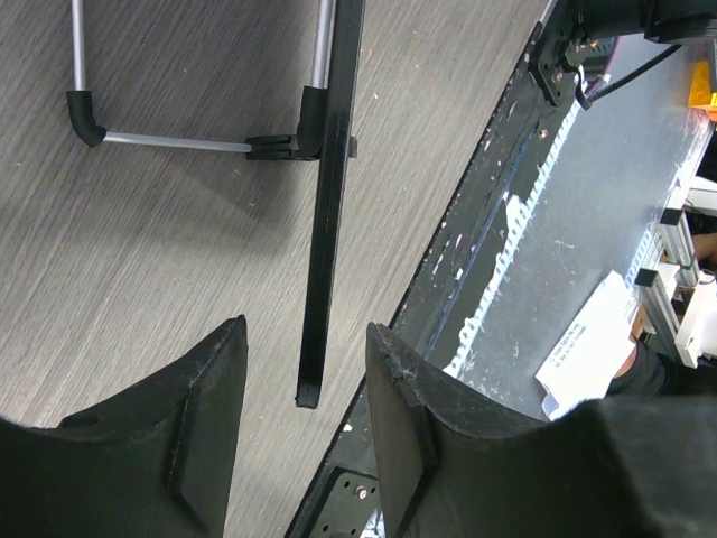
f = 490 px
(1) checking depth order, the surface at column 577, row 389 or the surface at column 364, row 250 nearer the camera?
Solution: surface at column 364, row 250
(2) So how far is the surface at column 584, row 365 from the surface at column 240, row 197, in centimeters? Just the number.
Solution: 60.4
(3) Measure the surface at column 457, row 252 to the surface at column 298, row 211, straight line. Report lengths in centimeters. Just the number.
Solution: 19.5
(4) Say whether the surface at column 457, row 252 is located less than 100 centimetres from the camera that shot this. Answer yes or no.
Solution: yes
